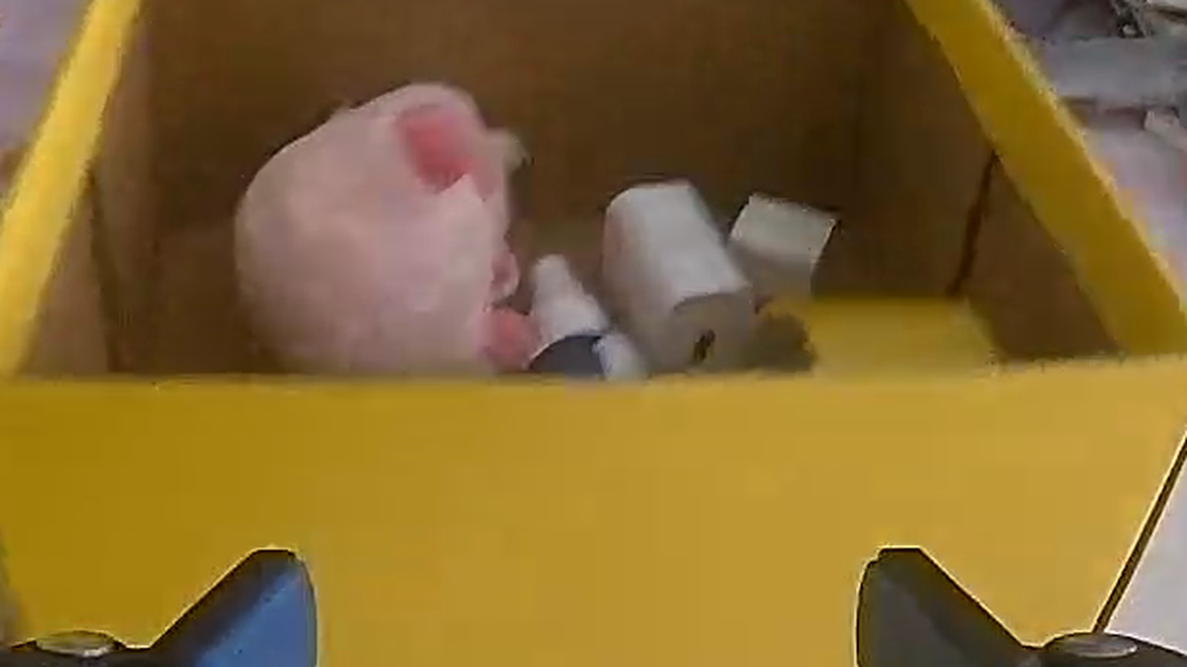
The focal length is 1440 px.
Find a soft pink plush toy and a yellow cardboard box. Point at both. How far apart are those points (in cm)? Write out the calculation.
Soft pink plush toy: pixel (388, 248), depth ≈ 36.2 cm
Yellow cardboard box: pixel (590, 518), depth ≈ 26.3 cm
Difference in the image plane ≈ 7.0 cm
Depth difference = 36.2 − 26.3 = 9.9 cm
Distance = √(difference in the image plane² + depth difference²) = √(7.0² + 9.9²) = 12.1 cm
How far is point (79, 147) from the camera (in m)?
0.325
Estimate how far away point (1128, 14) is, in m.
0.633
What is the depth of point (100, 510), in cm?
25.1
